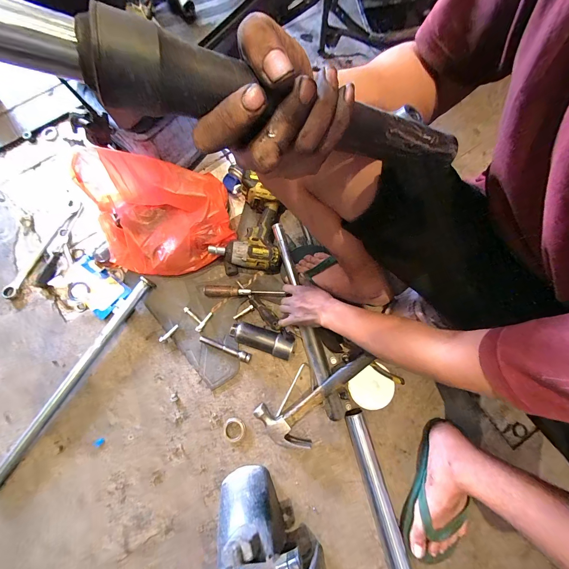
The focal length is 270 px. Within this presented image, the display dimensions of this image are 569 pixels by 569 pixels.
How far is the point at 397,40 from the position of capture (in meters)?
0.820

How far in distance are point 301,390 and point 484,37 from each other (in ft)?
2.026

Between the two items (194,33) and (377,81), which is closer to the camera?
(377,81)

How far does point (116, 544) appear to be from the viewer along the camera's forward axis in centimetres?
55.5

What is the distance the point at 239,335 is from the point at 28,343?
52.3 cm

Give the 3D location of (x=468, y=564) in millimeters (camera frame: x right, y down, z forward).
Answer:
(366, 558, 535)

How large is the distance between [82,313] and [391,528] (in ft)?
2.771

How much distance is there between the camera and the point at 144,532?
558 millimetres

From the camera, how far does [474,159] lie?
29.44 inches

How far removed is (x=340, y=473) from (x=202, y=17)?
0.947 meters

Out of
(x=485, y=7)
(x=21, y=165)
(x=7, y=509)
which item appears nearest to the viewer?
(x=485, y=7)

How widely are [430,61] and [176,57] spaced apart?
28.4 cm

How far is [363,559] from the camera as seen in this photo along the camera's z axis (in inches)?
21.29

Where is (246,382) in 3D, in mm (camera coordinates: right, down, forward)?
(-89, 228, 623)

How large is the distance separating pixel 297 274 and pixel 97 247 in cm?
52.7

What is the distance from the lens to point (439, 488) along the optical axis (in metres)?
0.498

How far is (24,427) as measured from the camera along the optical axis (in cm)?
61.1

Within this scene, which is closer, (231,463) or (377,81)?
(377,81)

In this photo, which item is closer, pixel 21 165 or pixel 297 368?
pixel 297 368

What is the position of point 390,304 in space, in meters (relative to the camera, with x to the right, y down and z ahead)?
(0.243, 0.046, 0.619)

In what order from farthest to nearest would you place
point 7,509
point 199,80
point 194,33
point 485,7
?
point 7,509
point 194,33
point 485,7
point 199,80

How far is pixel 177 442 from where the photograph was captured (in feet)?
1.952

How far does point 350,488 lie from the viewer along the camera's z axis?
569mm
